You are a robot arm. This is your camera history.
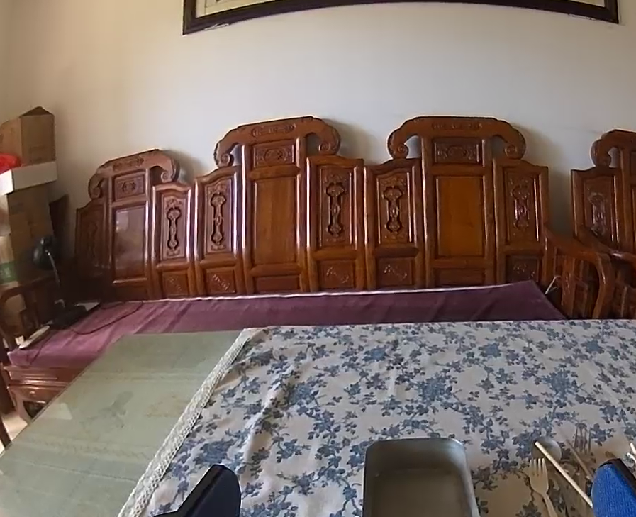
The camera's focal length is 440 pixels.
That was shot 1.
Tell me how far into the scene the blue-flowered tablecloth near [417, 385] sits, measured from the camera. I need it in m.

about 0.72 meters

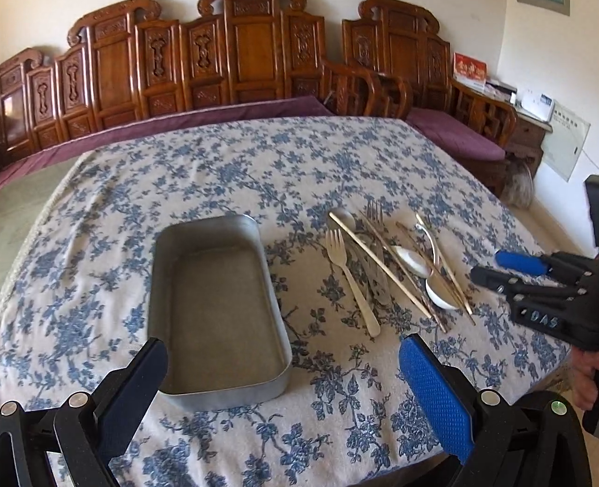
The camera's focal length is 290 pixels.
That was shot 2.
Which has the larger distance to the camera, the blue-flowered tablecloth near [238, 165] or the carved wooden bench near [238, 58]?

the carved wooden bench

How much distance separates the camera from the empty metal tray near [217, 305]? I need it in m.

about 0.31 meters

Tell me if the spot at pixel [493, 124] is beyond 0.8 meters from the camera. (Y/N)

Y

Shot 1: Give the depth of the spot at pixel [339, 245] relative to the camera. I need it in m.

about 1.67 meters

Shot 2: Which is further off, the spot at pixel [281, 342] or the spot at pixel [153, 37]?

the spot at pixel [153, 37]

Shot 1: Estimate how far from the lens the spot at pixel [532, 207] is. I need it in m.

about 1.52 meters

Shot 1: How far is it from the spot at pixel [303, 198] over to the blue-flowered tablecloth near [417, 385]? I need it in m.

about 1.11 meters

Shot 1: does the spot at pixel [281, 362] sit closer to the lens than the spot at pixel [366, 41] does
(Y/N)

Y

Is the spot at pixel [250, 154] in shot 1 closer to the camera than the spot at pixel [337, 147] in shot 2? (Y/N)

N

